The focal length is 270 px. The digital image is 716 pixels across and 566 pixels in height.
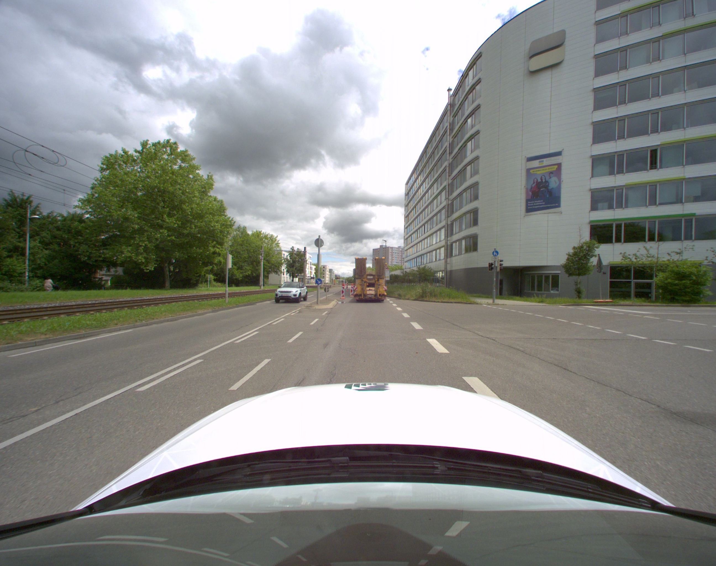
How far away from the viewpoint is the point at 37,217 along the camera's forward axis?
24715 millimetres

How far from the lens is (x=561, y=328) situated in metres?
8.82

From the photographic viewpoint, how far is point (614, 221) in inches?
1014

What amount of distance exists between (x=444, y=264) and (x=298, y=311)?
35.4 meters

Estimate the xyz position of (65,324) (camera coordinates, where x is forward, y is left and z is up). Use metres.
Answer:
(8.02, 8.90, -1.28)

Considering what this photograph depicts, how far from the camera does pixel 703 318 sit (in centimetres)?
1047

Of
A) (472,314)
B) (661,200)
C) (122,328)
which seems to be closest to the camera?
(122,328)

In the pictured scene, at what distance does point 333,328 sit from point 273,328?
78.0 inches

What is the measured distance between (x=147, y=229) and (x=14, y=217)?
864cm

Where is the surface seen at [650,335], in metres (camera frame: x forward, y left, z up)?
(7.53, -8.09, -1.51)

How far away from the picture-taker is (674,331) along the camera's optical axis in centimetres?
814

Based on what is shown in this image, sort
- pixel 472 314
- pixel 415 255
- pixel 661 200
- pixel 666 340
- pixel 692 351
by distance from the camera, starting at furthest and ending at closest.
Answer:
pixel 415 255 → pixel 661 200 → pixel 472 314 → pixel 666 340 → pixel 692 351

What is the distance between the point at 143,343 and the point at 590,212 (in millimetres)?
35370

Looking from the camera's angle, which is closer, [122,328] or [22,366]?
[22,366]

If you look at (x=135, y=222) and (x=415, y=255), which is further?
(x=415, y=255)

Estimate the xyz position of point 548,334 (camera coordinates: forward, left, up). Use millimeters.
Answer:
(7965, -5503, -1553)

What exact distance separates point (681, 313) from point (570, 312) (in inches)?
172

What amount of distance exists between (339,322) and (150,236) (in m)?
29.3

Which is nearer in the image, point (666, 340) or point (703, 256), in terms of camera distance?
point (666, 340)

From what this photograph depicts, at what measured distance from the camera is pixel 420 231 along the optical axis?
62418mm

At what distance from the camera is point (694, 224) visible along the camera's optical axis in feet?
76.2

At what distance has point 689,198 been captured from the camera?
23.5 meters

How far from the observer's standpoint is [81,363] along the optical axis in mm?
5097
